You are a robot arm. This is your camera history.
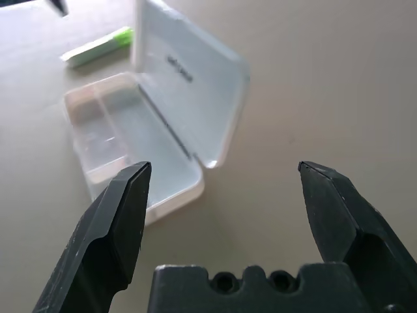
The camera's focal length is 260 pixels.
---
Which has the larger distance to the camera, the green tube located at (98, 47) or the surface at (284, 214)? The green tube located at (98, 47).
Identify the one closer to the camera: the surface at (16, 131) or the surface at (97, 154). The surface at (97, 154).
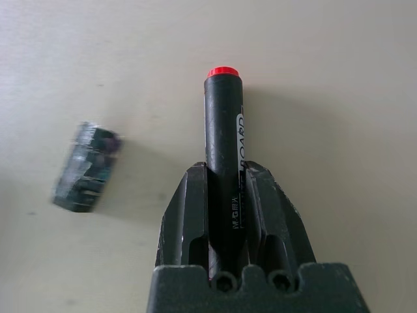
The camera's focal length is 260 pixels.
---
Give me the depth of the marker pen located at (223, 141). Approx. 11.4 centimetres.
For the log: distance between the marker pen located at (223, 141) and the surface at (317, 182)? Approx. 4.8 centimetres.
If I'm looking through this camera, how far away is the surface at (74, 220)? Approx. 13.6 centimetres.
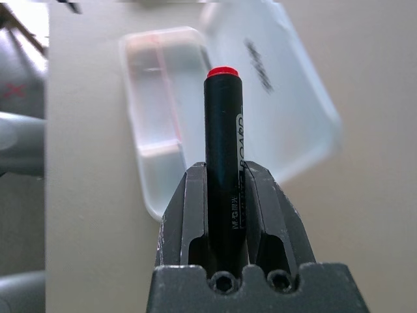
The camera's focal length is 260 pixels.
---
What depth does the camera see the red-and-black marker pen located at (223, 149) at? Approx. 11.0 centimetres.
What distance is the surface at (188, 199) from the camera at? Approx. 9.2 centimetres.
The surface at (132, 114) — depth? Approx. 24.3 centimetres.
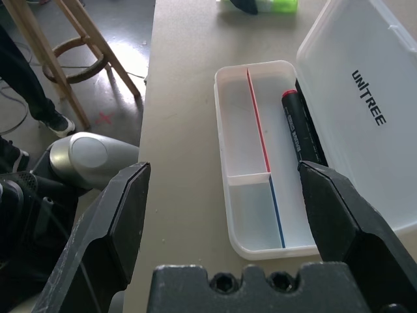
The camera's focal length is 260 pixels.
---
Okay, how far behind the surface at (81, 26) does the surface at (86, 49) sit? Approx. 39.7 centimetres.
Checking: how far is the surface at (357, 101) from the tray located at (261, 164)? Approx. 9.0 centimetres.
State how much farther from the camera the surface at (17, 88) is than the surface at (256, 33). Approx. 74.6 centimetres.
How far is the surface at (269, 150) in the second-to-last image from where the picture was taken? Approx. 19.3 centimetres.
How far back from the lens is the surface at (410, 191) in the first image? Approx. 19.3 centimetres.
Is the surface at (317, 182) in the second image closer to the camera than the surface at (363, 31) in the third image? Yes.
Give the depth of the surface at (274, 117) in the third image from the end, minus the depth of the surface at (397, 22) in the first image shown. -24.7 centimetres.
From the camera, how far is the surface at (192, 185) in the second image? Approx. 10.0 centimetres.
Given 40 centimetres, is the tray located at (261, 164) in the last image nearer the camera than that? Yes.
